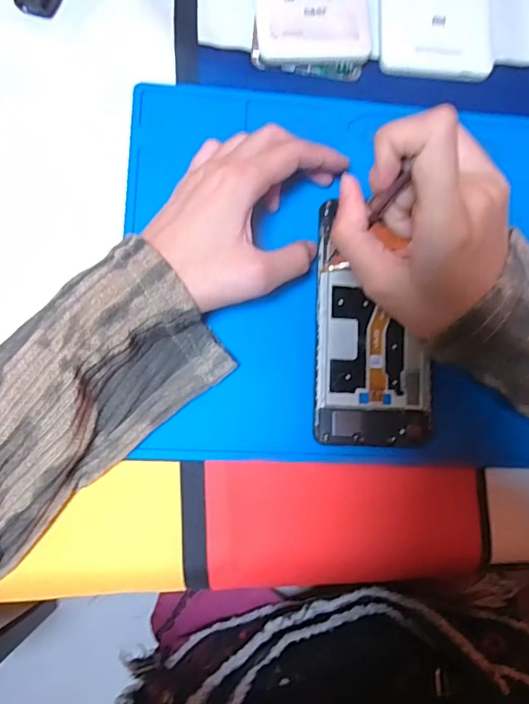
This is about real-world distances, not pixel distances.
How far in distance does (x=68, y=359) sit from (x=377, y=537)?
20.1 centimetres

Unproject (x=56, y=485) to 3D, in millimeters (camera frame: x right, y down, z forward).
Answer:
(-108, 72, 261)

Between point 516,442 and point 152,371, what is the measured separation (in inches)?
8.73

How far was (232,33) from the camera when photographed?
332mm

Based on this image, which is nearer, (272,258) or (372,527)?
(272,258)

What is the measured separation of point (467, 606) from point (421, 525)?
0.200 metres

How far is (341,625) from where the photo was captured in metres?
0.369

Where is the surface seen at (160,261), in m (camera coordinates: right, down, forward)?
(-0.051, -0.043, 0.254)

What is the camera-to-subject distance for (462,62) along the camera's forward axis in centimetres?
33.3

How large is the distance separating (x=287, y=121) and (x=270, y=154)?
7.1 cm

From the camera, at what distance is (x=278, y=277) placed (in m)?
0.260

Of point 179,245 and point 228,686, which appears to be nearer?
point 179,245

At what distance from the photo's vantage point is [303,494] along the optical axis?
0.292m

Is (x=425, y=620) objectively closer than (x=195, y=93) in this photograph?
No

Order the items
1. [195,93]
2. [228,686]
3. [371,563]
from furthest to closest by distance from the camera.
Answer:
[228,686] → [195,93] → [371,563]

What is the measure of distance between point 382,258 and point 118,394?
0.512ft

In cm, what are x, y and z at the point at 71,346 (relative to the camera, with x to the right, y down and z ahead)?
(-9.1, -0.1, 24.0)

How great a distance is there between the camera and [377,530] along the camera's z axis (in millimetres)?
290

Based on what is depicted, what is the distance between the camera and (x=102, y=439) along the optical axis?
0.895 ft

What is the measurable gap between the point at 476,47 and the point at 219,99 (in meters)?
0.174

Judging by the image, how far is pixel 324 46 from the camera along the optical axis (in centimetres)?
32.5

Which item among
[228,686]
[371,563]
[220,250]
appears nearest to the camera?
[220,250]

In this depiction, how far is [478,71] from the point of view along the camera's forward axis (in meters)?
0.333
